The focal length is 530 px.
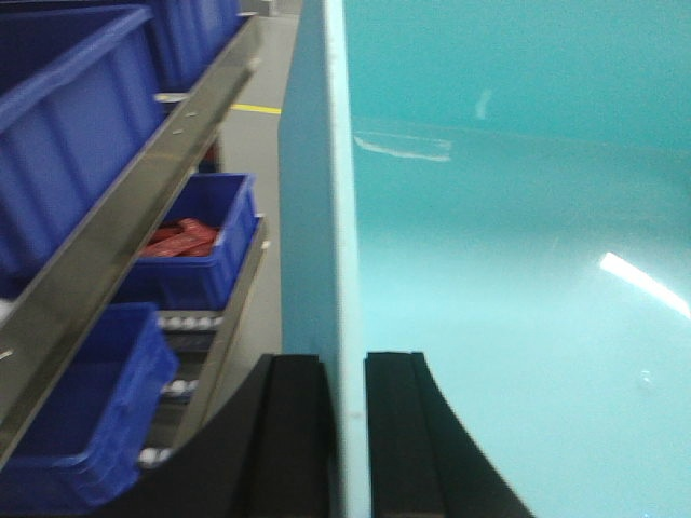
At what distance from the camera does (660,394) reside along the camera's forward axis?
0.229 metres

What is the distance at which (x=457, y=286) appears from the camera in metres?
0.209

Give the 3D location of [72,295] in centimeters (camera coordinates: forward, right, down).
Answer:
(54.4, -26.3, 6.1)

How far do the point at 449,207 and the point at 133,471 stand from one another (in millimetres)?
941

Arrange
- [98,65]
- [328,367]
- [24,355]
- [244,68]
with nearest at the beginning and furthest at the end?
[328,367] < [24,355] < [98,65] < [244,68]

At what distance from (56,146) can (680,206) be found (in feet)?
1.700

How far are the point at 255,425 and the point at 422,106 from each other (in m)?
0.190

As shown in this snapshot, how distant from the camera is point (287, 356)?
11.3 cm

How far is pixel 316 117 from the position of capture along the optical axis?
0.413 feet

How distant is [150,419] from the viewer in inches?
42.49

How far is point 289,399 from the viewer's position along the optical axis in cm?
9.8

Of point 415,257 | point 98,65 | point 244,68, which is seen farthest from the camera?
point 244,68

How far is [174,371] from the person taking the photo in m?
1.174

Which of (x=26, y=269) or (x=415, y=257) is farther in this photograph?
(x=26, y=269)

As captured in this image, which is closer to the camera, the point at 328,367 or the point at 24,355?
the point at 328,367

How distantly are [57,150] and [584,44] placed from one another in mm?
479

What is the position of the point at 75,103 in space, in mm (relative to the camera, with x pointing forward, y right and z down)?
(555, -266, -137)

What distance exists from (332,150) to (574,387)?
0.531 feet

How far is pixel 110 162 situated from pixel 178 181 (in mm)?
158

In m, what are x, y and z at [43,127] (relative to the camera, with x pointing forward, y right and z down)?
(0.513, -0.276, -0.103)

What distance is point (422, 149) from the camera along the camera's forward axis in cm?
24.4

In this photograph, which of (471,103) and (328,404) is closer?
(328,404)

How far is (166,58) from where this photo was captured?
2.536ft
